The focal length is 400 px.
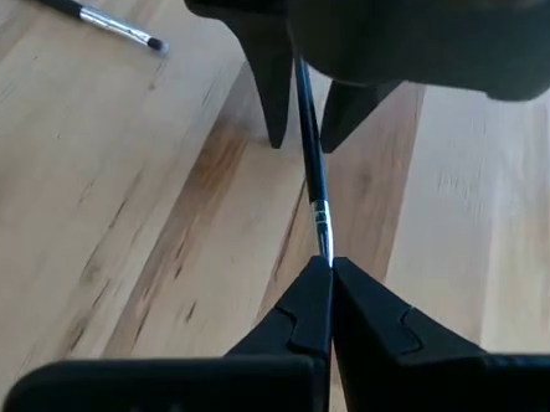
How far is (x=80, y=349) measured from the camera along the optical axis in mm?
133

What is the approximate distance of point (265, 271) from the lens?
153 millimetres

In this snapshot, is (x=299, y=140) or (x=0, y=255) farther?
(x=299, y=140)

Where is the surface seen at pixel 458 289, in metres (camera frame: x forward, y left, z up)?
(0.163, -0.076, -0.035)

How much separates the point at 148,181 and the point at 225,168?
0.030 metres

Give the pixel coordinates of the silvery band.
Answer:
(324,237)

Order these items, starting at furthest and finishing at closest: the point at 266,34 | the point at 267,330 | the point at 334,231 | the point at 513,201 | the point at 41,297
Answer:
the point at 513,201, the point at 334,231, the point at 41,297, the point at 266,34, the point at 267,330

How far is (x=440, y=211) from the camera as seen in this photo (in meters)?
0.175

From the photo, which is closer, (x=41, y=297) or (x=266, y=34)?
(x=266, y=34)

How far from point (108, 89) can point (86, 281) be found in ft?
0.263

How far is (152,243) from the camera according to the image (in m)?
0.150

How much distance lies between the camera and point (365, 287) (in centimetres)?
8.5

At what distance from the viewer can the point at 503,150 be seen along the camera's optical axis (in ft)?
0.640

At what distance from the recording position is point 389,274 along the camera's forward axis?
16.0 cm

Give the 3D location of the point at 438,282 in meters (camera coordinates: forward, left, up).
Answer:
(0.162, -0.067, -0.031)

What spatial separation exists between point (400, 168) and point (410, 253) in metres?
0.040

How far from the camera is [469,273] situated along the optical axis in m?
0.166

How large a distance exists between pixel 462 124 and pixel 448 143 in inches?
0.61
